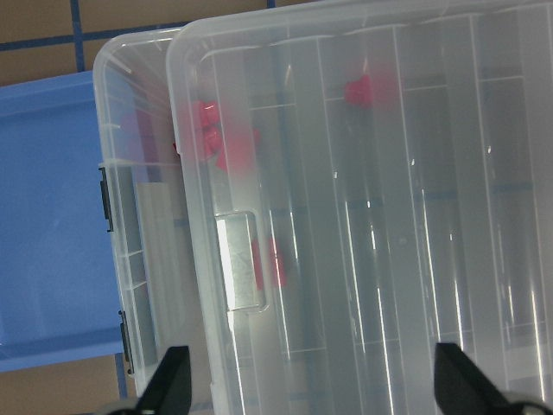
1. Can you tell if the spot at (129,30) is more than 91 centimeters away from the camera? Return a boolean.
False
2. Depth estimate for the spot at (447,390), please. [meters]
About 0.133 meters
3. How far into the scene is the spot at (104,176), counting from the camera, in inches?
About 12.7 inches
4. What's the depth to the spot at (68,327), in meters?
About 0.496 meters
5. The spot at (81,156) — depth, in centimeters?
About 48.5 centimeters
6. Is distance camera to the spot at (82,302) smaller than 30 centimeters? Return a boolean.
False
